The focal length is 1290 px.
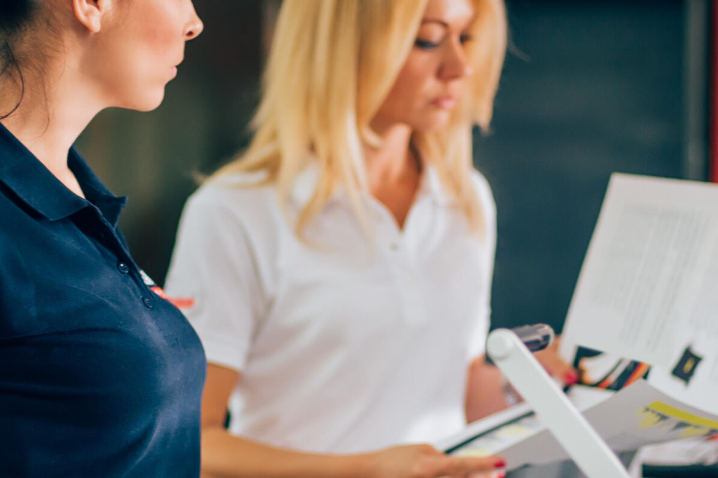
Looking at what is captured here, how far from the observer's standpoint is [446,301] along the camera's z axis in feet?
6.48

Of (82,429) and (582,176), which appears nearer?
(82,429)

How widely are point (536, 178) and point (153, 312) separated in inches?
176

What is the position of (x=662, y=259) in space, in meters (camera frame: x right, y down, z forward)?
(0.35, 0.02, 1.51)

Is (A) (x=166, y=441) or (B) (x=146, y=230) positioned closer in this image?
(A) (x=166, y=441)

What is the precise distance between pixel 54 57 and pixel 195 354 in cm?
29

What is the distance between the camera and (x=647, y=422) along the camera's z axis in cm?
121

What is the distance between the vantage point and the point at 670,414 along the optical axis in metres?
1.19

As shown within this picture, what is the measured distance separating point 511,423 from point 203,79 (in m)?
5.74

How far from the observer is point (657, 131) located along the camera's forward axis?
5.44m

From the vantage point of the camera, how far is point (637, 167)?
5.43 m

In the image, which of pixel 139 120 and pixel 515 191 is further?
pixel 139 120

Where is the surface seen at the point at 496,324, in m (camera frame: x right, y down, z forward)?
(0.59, 0.37, 5.55)

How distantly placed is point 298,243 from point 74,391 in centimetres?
85

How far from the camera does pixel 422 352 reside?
193 centimetres

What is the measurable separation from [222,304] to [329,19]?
0.46m

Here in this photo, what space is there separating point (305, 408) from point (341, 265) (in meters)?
0.21

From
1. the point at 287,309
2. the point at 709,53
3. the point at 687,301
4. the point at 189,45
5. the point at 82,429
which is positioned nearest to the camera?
the point at 82,429

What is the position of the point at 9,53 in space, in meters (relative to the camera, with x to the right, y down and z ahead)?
(-0.30, -0.16, 1.13)

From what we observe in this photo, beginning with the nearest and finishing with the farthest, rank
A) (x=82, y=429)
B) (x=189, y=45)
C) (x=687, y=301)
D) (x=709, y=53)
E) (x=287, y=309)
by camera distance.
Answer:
1. (x=82, y=429)
2. (x=687, y=301)
3. (x=287, y=309)
4. (x=709, y=53)
5. (x=189, y=45)

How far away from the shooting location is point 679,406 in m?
1.16

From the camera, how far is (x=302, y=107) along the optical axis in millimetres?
1948

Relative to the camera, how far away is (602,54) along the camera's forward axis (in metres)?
5.52
